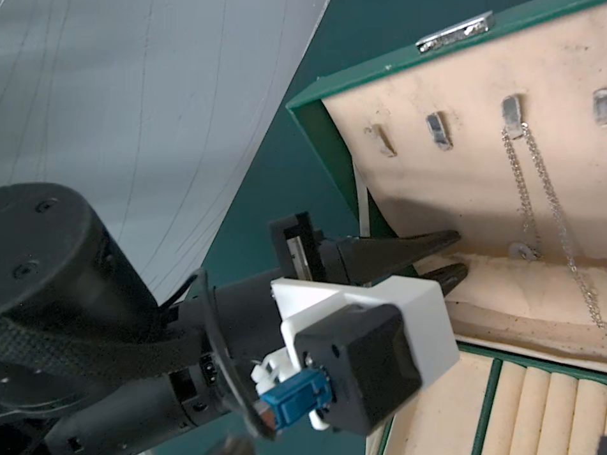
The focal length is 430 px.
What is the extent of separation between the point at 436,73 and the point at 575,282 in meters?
0.126

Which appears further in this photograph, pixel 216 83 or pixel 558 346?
pixel 216 83

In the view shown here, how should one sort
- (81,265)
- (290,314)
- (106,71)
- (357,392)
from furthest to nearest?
1. (106,71)
2. (290,314)
3. (81,265)
4. (357,392)

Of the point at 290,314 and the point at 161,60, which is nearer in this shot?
the point at 290,314

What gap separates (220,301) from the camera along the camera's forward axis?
226 millimetres

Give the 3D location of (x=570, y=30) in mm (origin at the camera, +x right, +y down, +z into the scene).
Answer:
(96, -66, 136)

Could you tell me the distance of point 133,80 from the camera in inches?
26.44

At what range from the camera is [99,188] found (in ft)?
2.258

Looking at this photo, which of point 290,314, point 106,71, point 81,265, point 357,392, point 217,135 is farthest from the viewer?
point 217,135

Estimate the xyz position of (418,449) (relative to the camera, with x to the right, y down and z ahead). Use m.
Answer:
(0.078, 0.138, 0.277)

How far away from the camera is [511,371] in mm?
240

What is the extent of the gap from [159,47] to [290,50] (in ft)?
0.679

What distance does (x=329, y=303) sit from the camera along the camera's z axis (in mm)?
165

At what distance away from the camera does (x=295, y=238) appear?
23.1 cm

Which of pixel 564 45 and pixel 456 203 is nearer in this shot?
pixel 564 45

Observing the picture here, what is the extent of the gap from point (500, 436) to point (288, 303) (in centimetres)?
14.7

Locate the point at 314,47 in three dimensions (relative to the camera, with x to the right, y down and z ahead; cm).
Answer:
(2.6, -27.6, 71.8)

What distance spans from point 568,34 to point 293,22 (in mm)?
685

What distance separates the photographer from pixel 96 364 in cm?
18.5

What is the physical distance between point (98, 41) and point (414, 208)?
22.02 inches

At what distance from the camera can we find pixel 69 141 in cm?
65.9

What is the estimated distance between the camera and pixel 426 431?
0.276m

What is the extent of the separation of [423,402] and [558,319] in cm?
10.8
